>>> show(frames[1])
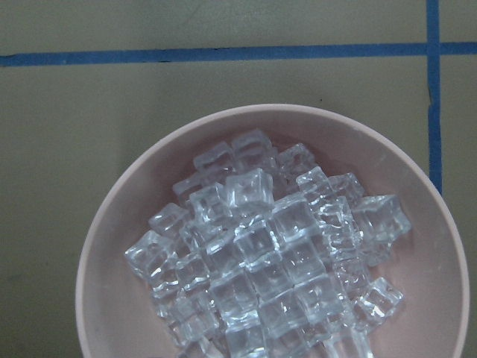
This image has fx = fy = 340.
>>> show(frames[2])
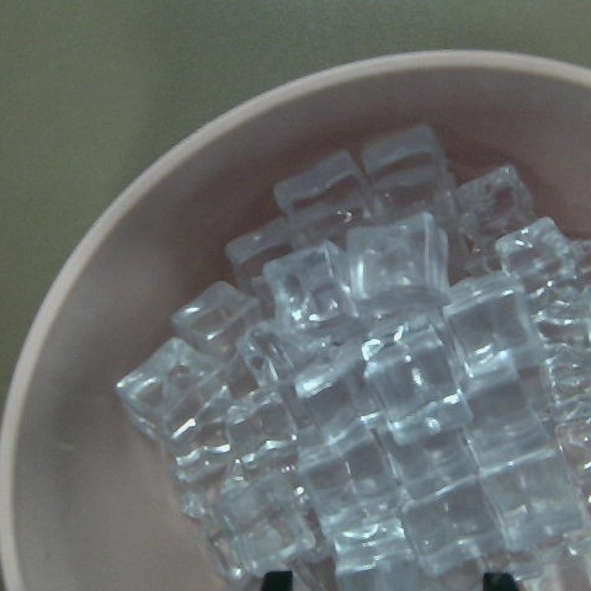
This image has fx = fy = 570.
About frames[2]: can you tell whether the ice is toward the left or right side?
right

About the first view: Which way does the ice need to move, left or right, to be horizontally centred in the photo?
left

